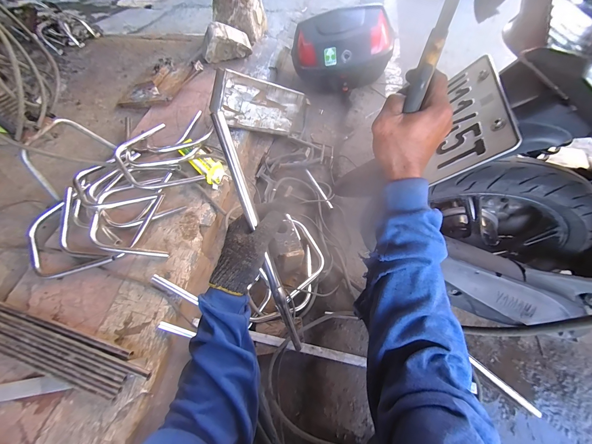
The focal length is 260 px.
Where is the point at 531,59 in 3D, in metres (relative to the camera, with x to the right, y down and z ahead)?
(0.260, -0.180, 0.287)

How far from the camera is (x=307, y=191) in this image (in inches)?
43.65

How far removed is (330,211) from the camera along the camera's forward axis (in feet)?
3.474

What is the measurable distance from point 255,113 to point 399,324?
110.5cm

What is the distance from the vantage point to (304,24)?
1402mm

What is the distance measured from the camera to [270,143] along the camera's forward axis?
4.313 feet

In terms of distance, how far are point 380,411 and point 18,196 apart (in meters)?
1.347

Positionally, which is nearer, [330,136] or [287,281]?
[287,281]

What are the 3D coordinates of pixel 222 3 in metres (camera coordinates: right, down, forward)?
(-0.405, -1.209, 1.433)

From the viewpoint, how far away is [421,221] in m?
0.285

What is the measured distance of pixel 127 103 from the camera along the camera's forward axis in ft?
4.073

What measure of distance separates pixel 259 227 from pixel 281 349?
52.7 cm

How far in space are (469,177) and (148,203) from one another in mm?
937

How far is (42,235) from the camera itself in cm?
85.9

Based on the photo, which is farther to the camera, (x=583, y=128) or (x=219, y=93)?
(x=219, y=93)

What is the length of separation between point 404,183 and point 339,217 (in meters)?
0.745

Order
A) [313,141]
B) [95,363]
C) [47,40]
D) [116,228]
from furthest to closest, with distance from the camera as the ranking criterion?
[47,40] > [313,141] > [116,228] > [95,363]

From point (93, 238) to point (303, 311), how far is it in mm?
699

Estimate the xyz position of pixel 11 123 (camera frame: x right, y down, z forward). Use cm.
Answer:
(-85.9, -29.7, 78.2)

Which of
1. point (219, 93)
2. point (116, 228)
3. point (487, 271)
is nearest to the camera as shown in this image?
point (487, 271)

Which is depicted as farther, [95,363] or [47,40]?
[47,40]

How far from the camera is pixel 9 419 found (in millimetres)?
611

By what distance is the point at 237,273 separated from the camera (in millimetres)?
361
